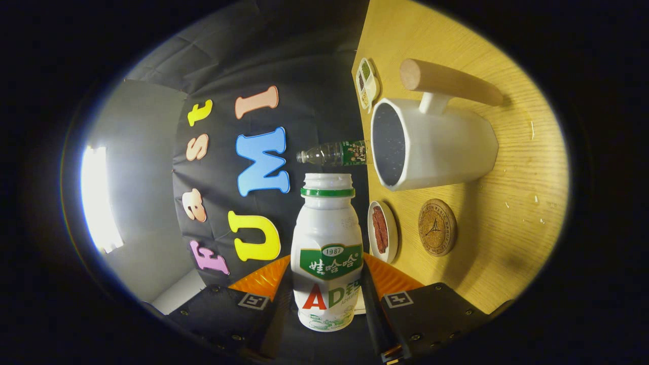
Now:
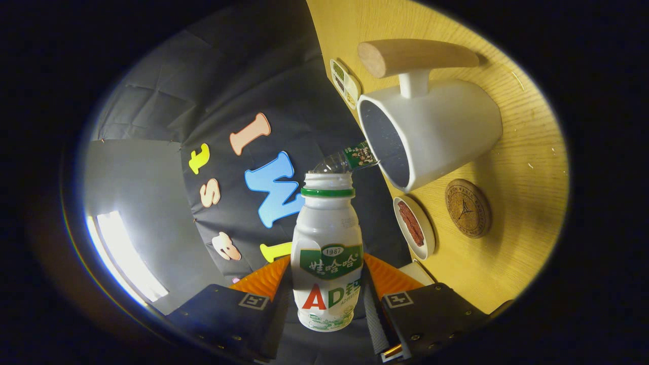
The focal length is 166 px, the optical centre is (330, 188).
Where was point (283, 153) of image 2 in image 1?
[281, 128]
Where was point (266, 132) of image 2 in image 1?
[273, 105]
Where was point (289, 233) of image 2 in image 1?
[259, 208]
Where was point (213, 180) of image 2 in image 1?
[204, 136]
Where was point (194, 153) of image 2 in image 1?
[197, 106]
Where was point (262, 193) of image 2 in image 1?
[247, 160]
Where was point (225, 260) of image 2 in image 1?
[189, 219]
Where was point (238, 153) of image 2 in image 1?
[238, 117]
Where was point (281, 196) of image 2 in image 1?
[265, 169]
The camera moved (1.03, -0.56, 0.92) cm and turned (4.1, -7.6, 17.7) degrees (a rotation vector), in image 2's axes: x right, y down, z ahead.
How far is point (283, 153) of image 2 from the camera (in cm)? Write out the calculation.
In image 1: (281, 128)
Lens distortion: too large to triangulate
Depth by eye ~ 73.9 cm
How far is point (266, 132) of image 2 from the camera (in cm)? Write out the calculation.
In image 1: (273, 105)
Lens distortion: too large to triangulate
Depth by eye ~ 73.1 cm
